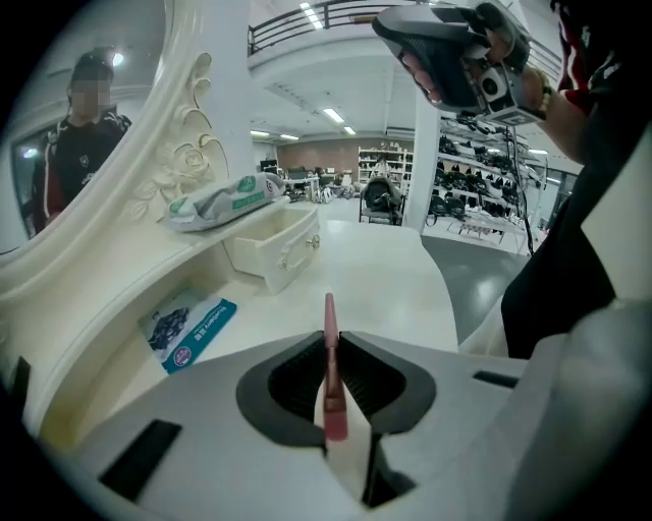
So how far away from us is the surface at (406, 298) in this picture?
18.3 cm.
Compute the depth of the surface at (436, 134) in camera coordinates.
128.5 cm.
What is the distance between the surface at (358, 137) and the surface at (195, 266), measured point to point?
509.8 cm.
